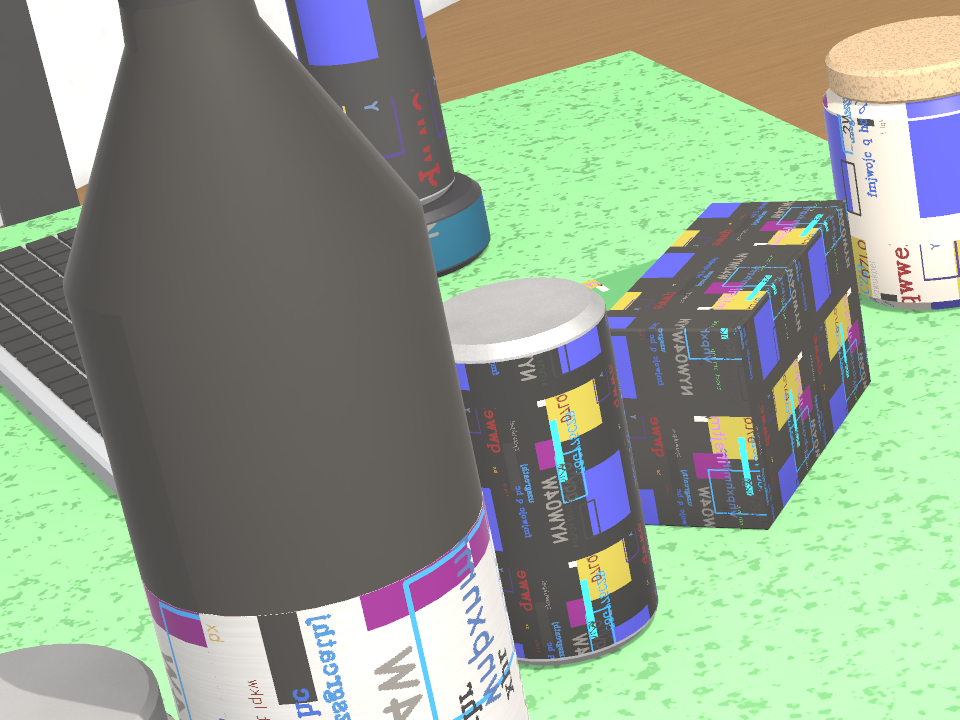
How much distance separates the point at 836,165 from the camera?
1.066 m

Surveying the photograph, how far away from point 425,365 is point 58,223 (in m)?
0.906

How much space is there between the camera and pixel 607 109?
144.1cm

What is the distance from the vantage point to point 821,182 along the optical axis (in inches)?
49.12

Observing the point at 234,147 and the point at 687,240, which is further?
the point at 687,240

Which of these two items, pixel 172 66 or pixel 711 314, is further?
pixel 711 314

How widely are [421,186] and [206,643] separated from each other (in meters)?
0.658

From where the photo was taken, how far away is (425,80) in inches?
47.53

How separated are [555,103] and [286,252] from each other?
3.111ft

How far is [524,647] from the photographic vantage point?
83.1cm

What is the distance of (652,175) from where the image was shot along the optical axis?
131.0cm

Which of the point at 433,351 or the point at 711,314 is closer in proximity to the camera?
the point at 433,351

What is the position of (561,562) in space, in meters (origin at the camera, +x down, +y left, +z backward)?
(0.069, -0.028, -0.815)

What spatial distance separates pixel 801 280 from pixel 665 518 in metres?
0.106

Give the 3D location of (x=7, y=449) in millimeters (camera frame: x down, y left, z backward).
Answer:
(42, 219, -1117)

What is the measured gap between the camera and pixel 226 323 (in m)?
0.538

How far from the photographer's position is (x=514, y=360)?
78.7 cm
